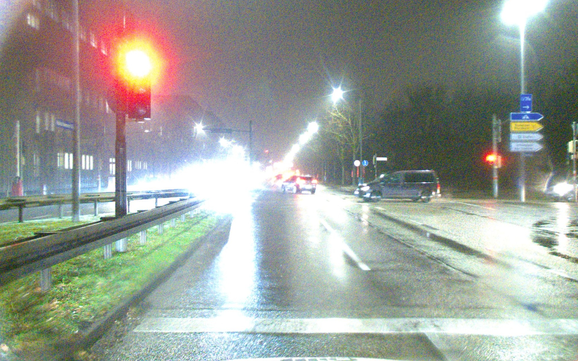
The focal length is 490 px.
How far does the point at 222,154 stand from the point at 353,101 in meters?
20.4

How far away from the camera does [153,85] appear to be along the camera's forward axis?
28.7ft

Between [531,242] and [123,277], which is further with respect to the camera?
[531,242]

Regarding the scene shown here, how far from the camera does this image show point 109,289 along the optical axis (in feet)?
19.0

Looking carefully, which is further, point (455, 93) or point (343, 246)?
point (455, 93)

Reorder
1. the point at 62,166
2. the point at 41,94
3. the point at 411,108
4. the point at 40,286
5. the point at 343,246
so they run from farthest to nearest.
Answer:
1. the point at 411,108
2. the point at 62,166
3. the point at 41,94
4. the point at 343,246
5. the point at 40,286

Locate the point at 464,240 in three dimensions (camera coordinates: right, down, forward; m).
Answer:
(4.24, 1.39, 11.76)

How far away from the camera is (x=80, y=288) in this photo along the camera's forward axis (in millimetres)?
5602

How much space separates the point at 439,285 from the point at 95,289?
466 centimetres

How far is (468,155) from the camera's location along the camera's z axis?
184ft

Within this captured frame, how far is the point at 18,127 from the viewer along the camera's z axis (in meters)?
37.1

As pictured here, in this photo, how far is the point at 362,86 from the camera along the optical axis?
5603 cm

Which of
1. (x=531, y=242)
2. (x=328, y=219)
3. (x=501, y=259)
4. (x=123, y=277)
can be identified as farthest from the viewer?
(x=328, y=219)

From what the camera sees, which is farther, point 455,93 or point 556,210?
point 455,93

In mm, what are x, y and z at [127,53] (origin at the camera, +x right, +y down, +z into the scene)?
(-2859, -2160, 8679)

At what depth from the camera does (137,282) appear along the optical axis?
20.5 ft

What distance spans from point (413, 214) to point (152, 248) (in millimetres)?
12527

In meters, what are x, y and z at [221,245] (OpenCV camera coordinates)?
(-1.51, 1.40, 11.04)

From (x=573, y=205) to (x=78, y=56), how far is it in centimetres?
2263

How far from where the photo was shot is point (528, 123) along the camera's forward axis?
25828mm

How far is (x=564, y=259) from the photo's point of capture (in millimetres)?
9367

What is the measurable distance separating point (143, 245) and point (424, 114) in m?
65.0

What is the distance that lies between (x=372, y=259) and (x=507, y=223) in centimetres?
897
